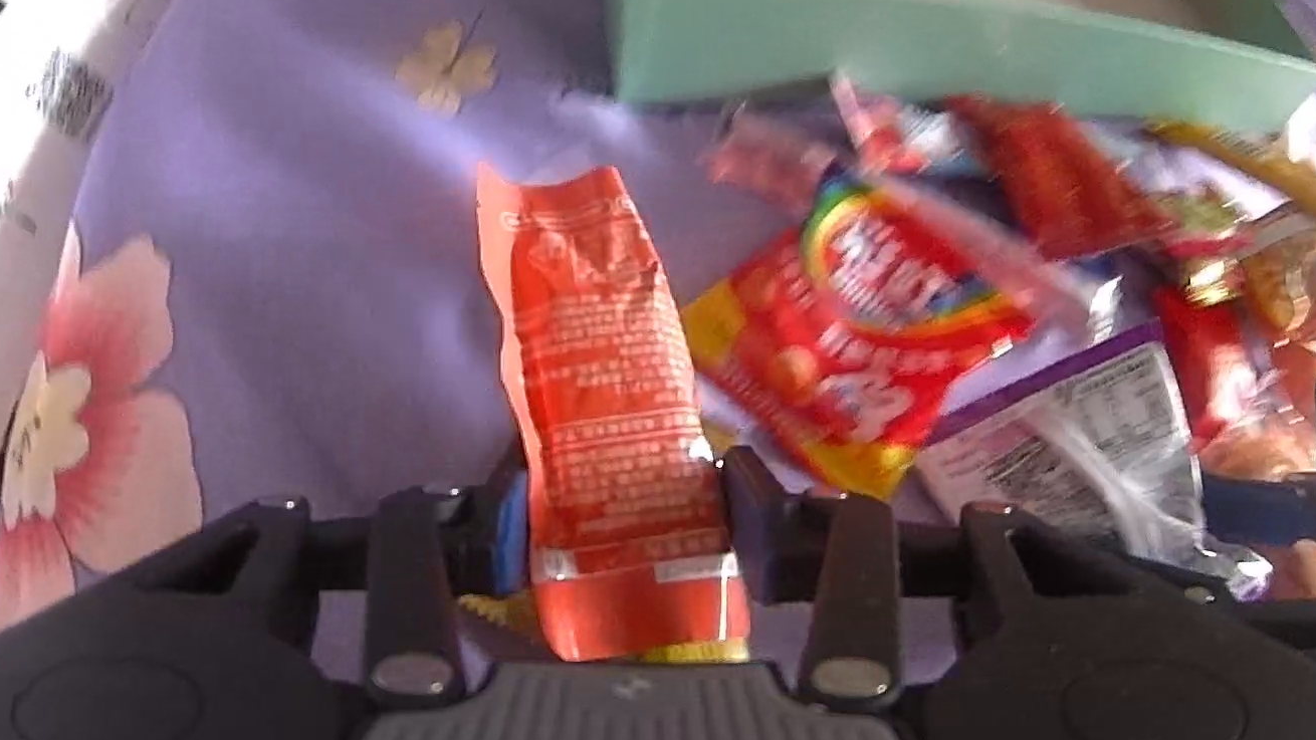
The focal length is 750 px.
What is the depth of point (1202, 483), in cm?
18.2
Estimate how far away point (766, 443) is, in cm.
20.5
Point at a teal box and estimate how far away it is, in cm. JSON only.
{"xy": [981, 29], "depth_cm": 23.8}
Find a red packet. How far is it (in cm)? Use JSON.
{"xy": [635, 569], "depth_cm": 13.5}
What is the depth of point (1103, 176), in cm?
22.8
